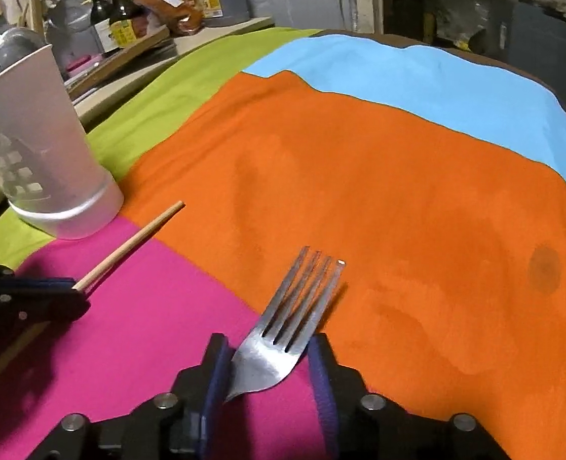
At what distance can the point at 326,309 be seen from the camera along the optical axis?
130 millimetres

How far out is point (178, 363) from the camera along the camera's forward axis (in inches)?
4.73

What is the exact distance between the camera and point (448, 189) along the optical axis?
16.7 centimetres

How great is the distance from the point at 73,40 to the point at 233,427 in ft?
3.480

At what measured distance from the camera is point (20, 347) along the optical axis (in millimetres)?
128

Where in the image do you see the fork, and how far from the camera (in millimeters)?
[293,324], 125 millimeters

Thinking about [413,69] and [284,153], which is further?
[413,69]

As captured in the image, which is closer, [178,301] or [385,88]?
[178,301]

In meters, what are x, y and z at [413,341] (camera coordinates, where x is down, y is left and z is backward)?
(0.044, -0.054, -0.114)

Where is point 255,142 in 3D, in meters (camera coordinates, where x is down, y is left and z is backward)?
(-0.063, 0.019, -0.218)

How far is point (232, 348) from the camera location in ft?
0.400

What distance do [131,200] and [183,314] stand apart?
0.359 feet

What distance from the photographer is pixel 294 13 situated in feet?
2.016

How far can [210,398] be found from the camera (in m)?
0.075

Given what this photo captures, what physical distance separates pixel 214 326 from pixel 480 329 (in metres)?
0.119

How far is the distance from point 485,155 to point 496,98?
0.104m

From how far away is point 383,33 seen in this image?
0.595 m

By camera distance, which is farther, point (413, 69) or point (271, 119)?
point (413, 69)
